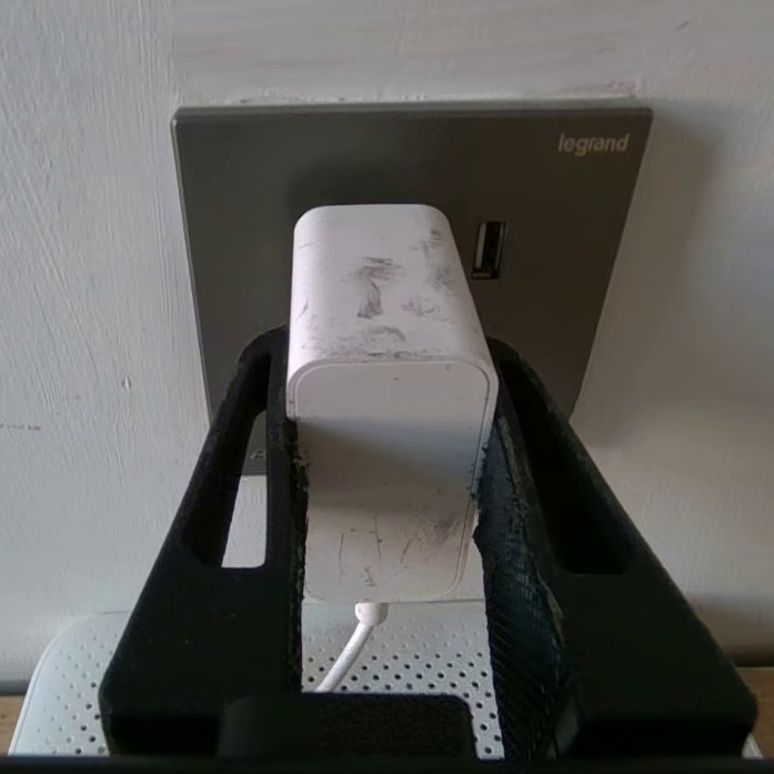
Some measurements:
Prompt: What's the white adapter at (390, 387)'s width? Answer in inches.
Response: Approx. 1.2 inches

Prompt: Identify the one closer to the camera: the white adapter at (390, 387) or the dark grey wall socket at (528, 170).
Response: The white adapter

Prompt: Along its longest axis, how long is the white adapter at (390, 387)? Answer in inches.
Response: Approx. 2.9 inches

